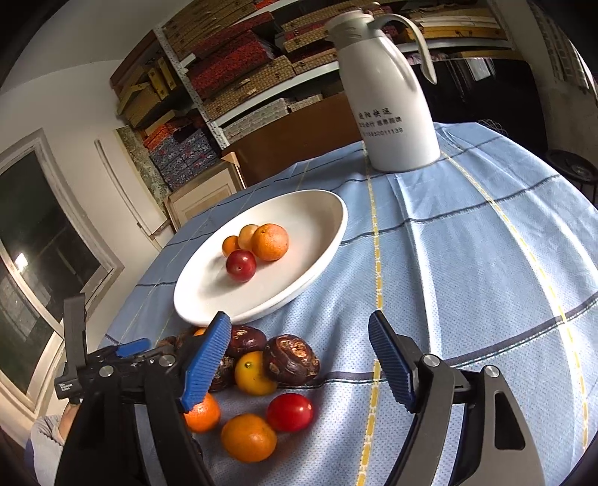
<question>Of the red plum and the white thermos jug, how many sit further right in the photo than the white thermos jug: one or none? Format: JSON</question>
<answer>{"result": "none"}</answer>
<question>A shout from the camera bounces off each object. Which of the yellow-orange fruit at <251, 374> or the red plum sends its echo back quicker? Format: JSON</question>
<answer>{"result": "the yellow-orange fruit"}</answer>
<question>Assuming they are the same real size, which would fill less of this camera's frame, the red plum or the yellow-orange fruit at <251, 374>? Format: JSON</question>
<answer>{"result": "the red plum"}</answer>
<question>If you convert top-origin pixel y to y-up coordinates using y' = height - y, which has the smaller y', the white thermos jug or the red plum? Format: JSON</question>
<answer>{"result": "the red plum"}</answer>
<question>With a dark bar growing down from the image's top, would the white thermos jug stay uncovered longer than the yellow-orange fruit at <251, 374>? Format: JSON</question>
<answer>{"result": "no"}</answer>
<question>If the red plum is tapped gently on its right side as the camera sees it, so it shifts a bit, are the white thermos jug and the red plum closer together or further apart afterwards? Format: JSON</question>
<answer>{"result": "further apart"}</answer>
